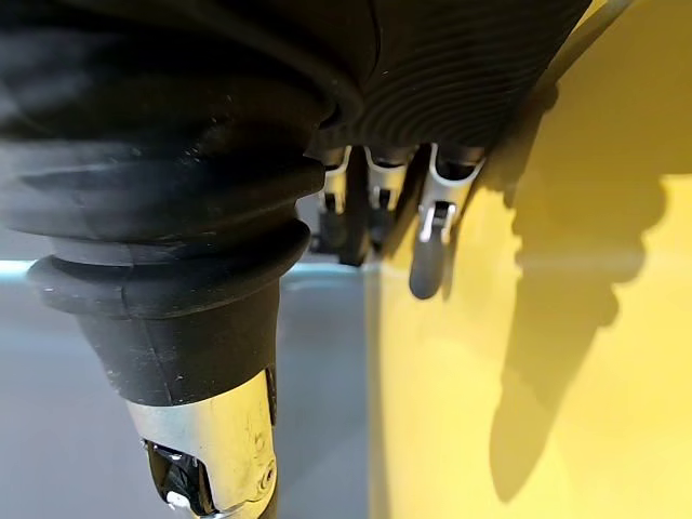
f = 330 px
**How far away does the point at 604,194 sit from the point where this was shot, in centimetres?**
7.1 cm

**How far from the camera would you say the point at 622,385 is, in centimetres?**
6.3 cm

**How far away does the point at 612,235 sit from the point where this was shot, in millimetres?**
69 mm

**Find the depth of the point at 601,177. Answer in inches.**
2.8 in

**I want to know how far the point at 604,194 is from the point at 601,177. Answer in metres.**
0.004 m

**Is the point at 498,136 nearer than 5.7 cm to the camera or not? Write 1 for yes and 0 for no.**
0

